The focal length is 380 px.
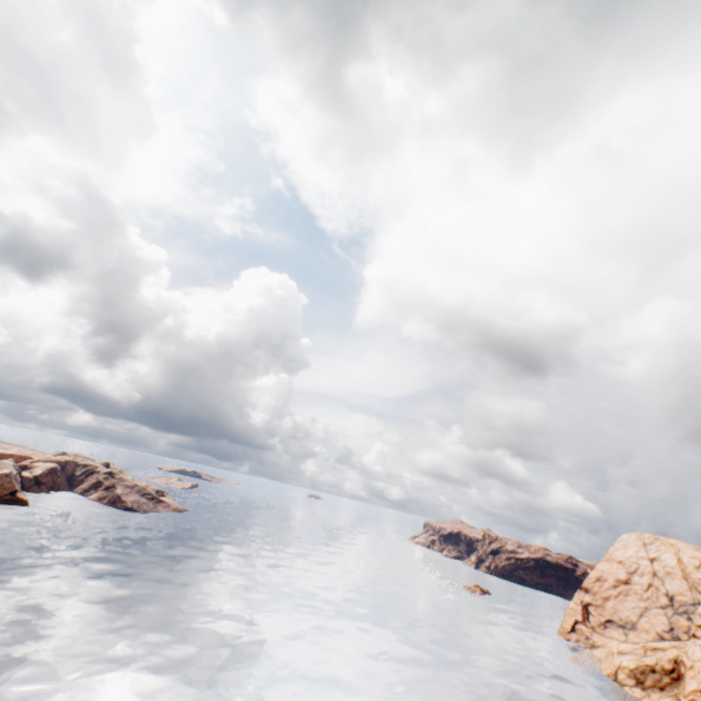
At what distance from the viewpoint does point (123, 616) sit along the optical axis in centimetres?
5196

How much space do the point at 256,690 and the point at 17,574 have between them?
1705 inches

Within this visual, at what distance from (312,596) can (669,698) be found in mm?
63025

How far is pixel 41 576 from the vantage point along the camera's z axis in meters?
58.9

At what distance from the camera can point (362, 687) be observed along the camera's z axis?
47.5 meters

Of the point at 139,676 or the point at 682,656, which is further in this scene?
the point at 682,656

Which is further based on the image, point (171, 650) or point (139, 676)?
point (171, 650)

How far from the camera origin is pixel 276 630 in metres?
58.1

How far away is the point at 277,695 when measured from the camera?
4201cm

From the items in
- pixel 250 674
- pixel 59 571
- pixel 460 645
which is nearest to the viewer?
pixel 250 674

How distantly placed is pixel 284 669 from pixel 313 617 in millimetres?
20206

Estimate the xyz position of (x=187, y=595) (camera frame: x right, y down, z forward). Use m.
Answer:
(-27.54, 42.10, 64.00)

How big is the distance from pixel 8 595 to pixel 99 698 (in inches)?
1055

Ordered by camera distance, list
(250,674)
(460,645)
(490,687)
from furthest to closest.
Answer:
(460,645)
(490,687)
(250,674)

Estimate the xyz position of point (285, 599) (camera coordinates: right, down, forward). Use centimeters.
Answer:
(-1247, 4874, 7275)

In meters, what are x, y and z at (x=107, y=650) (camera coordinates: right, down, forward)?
(-27.90, 34.93, 43.46)

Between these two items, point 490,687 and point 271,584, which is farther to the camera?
point 271,584

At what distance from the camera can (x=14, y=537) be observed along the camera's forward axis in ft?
240

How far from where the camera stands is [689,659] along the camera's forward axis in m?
63.4

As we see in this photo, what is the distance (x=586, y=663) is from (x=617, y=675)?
679 cm

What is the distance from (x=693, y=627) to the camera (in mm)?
71161

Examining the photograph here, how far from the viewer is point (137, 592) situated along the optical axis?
200 feet

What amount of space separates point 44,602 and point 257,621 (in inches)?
1159
